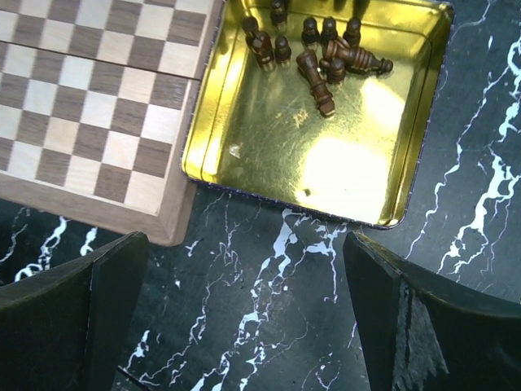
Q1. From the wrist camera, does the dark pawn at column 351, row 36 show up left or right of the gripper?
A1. right

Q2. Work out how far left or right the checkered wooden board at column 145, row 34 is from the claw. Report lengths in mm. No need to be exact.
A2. left 92

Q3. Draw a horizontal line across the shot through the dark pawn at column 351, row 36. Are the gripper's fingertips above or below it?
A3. below

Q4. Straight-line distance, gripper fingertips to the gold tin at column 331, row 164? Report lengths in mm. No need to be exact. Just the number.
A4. 173

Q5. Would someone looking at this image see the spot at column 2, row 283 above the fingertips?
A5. no

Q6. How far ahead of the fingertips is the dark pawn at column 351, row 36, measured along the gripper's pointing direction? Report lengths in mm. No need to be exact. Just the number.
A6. 206

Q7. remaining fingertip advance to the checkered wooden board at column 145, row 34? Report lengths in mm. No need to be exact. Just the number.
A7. 230

